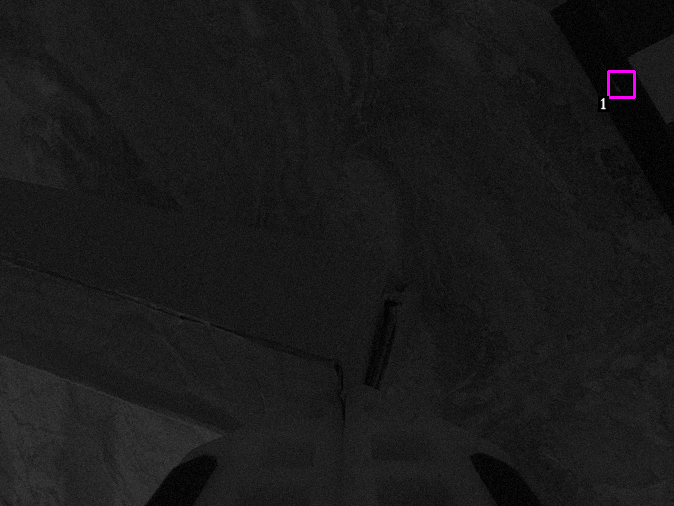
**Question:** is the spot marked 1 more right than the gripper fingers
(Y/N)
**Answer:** Y.

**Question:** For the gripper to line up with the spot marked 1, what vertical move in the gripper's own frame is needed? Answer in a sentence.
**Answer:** Seen from the wrist camera, the spot marked 1 sits off the gripper axis vertically, at 60 millimeters up.

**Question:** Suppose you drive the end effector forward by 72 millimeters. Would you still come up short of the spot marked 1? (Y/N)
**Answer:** Y.

